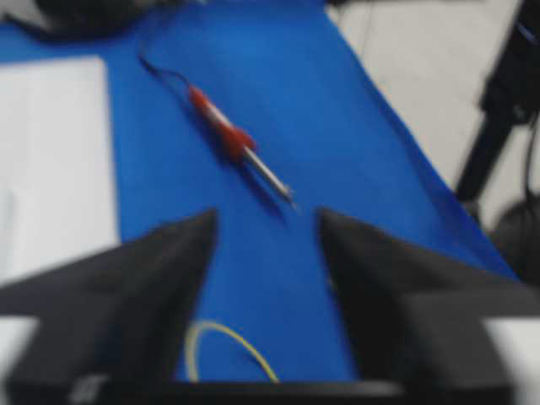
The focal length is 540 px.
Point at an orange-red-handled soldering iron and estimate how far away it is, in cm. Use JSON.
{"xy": [239, 143], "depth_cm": 46.6}
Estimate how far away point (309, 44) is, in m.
0.668
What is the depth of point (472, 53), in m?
0.844
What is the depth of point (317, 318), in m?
0.371
